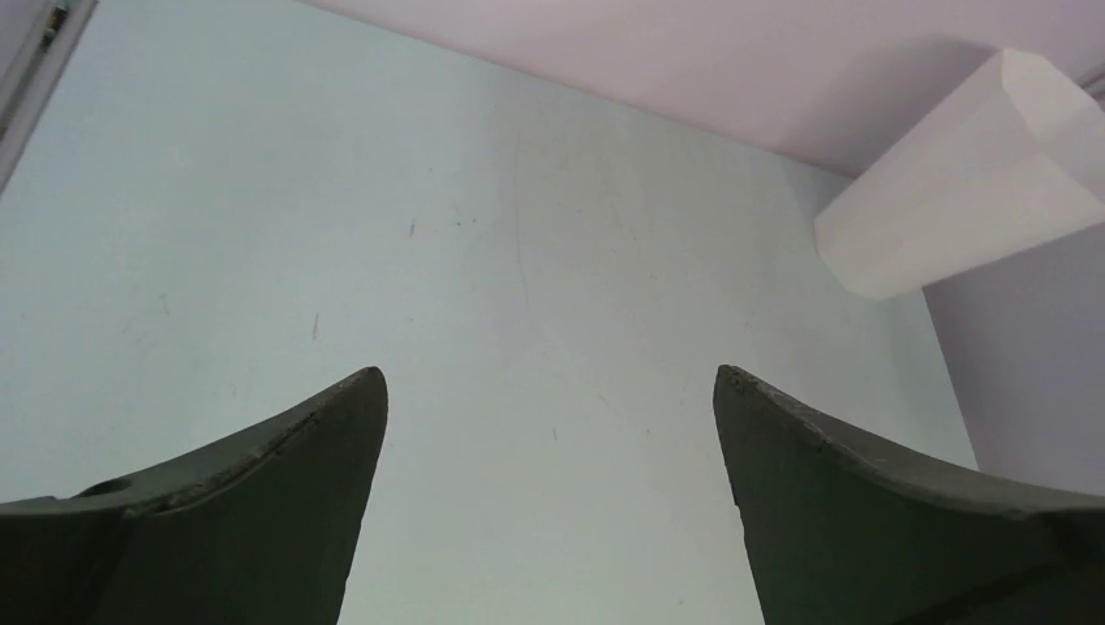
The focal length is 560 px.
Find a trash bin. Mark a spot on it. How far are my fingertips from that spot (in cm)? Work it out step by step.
Where the fingertips would meet: at (549, 381), depth ≈ 14.9 cm
Trash bin: at (958, 195), depth ≈ 61.7 cm
Forward = object depth − fingertip depth = 61.7 − 14.9 = 46.8 cm
Right of the fingertips ≈ 45.0 cm
Down from the fingertips ≈ -15.0 cm
Distance = √(forward² + right² + down²) = √(46.8² + 45.0² + (-15.0)²) = 66.6 cm
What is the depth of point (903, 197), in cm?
67.3
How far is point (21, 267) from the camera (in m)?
0.424
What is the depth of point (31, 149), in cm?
45.8
